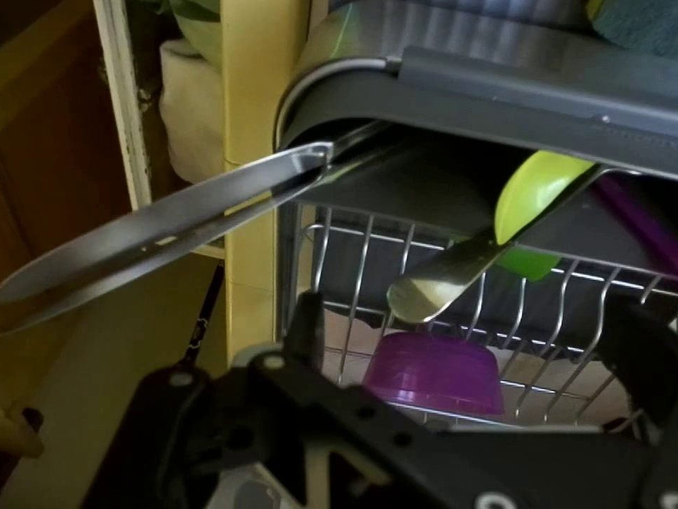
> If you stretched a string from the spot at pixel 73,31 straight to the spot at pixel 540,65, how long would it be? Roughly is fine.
Approximately 88 cm.
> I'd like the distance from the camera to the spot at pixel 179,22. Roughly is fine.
Approximately 45 cm.
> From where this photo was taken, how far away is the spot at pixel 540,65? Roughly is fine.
Approximately 21 cm.
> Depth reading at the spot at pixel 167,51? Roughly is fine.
Approximately 50 cm.
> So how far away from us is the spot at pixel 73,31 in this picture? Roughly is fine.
Approximately 87 cm.
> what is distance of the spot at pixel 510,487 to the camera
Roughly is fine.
Approximately 8 cm.
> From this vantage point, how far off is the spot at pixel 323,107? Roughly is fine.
Approximately 20 cm.
